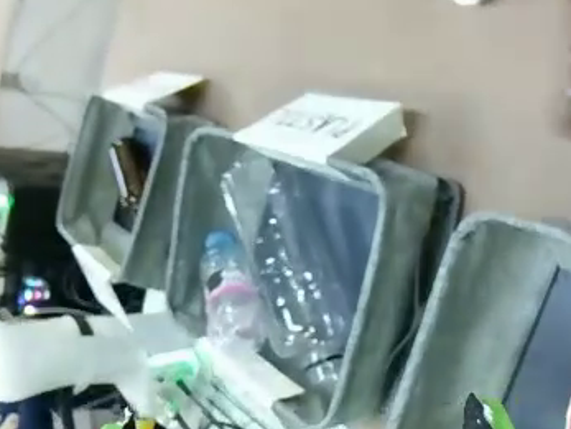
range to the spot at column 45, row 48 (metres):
2.140
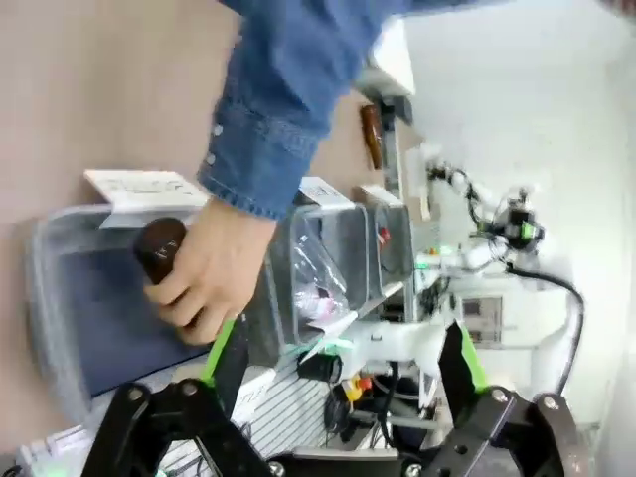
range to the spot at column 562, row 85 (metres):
2.606
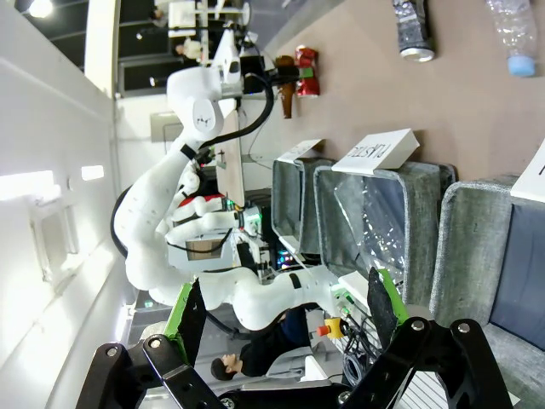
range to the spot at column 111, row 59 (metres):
4.700
